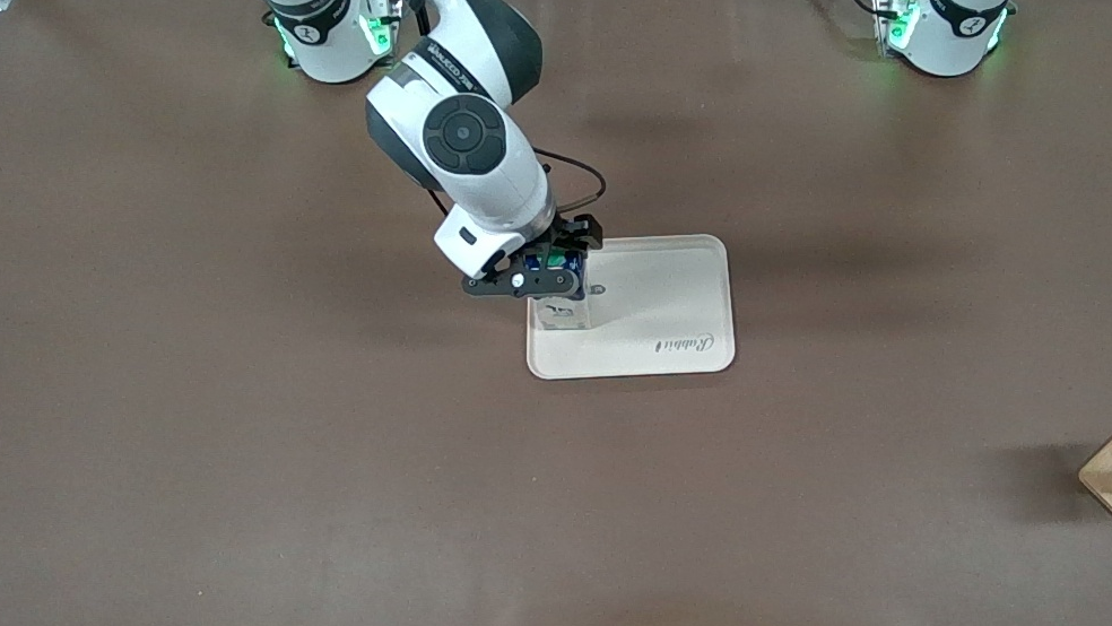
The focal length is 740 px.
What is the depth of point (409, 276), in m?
1.157
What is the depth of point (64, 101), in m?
1.289
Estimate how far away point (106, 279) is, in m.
1.162
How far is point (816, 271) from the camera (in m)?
1.144
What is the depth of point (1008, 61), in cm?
126.3
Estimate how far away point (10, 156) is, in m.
1.241
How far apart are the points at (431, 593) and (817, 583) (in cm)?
51.5
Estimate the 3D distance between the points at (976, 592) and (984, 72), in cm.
83.3
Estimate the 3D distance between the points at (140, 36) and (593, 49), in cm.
81.0
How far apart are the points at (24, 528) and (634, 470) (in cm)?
84.6
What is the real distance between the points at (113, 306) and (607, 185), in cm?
78.6
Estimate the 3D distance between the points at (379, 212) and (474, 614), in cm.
62.8
